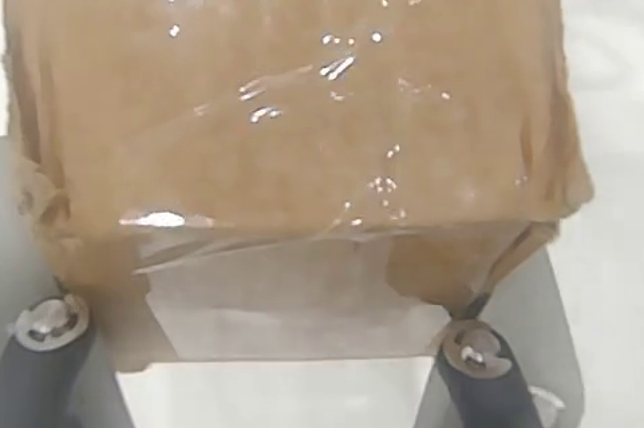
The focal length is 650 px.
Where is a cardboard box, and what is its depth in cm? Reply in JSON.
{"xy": [293, 126], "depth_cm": 8.2}
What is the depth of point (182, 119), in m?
0.082
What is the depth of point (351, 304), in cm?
10.2
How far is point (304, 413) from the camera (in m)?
0.240
